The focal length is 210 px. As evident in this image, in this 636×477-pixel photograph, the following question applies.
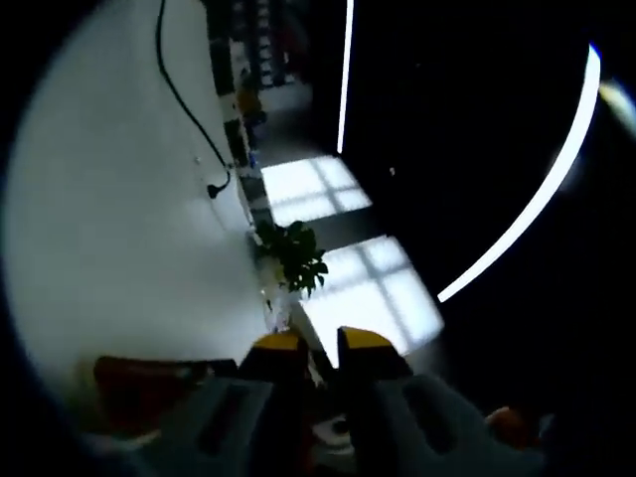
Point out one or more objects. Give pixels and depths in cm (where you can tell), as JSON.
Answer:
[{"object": "black cable", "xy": [182, 102]}, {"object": "white table", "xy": [119, 219]}, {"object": "potted plant", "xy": [293, 253], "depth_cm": 105.5}]

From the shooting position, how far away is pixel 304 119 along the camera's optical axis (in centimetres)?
477.3

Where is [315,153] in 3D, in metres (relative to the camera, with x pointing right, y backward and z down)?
(-0.185, -4.536, -1.886)

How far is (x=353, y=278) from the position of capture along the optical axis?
111.92 inches

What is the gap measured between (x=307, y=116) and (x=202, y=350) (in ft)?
18.271

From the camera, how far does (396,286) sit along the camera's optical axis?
277.9cm

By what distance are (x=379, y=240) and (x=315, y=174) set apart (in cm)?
189.0

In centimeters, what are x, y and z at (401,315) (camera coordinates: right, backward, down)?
(106.1, -252.7, 108.3)

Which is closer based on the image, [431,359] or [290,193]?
[431,359]

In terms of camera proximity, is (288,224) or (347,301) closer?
(347,301)

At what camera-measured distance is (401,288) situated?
2761 millimetres

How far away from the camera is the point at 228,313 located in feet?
1.163

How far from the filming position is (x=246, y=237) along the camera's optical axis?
0.944 metres

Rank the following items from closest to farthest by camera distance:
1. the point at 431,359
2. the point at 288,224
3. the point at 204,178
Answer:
the point at 204,178
the point at 431,359
the point at 288,224

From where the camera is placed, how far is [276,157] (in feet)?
14.559

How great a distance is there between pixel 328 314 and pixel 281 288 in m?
1.702

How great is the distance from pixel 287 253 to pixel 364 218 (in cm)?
259.4

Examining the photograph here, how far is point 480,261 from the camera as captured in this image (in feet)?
5.194
